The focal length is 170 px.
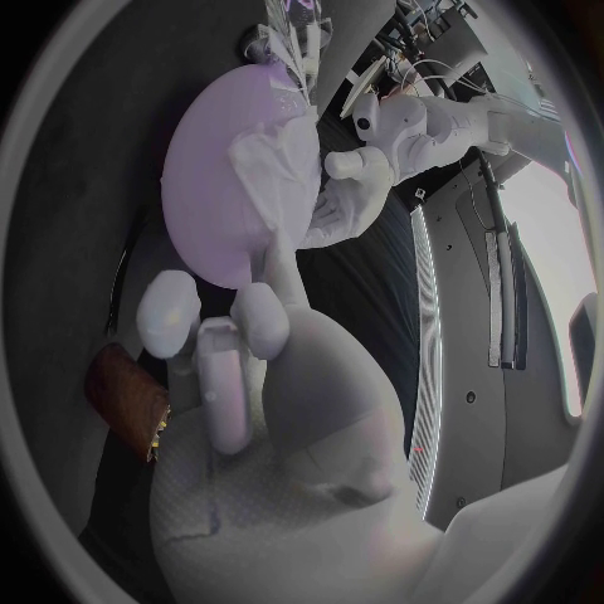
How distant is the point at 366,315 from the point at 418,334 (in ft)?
2.65

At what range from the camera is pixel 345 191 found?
21.9cm

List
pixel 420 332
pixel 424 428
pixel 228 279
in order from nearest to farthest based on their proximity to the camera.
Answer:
1. pixel 228 279
2. pixel 424 428
3. pixel 420 332

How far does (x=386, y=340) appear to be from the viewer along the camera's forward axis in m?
1.18

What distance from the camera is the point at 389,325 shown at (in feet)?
4.05

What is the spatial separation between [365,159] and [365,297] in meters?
1.09

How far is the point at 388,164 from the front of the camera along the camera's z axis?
0.18 meters

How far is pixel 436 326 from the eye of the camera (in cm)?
135.5

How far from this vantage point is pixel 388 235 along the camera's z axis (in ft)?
5.34

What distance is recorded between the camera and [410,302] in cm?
150.4

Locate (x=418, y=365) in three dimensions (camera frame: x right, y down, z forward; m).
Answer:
(1.133, 0.485, 1.317)

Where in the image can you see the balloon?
(208,176)

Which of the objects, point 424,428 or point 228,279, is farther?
point 424,428

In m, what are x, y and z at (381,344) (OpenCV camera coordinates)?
(0.615, 0.252, 1.142)

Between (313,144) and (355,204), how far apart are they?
12.1cm

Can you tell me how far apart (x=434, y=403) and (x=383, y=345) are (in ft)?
2.26

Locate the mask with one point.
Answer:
(282, 176)

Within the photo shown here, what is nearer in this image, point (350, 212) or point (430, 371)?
point (350, 212)

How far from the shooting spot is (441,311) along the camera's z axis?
4.455 ft
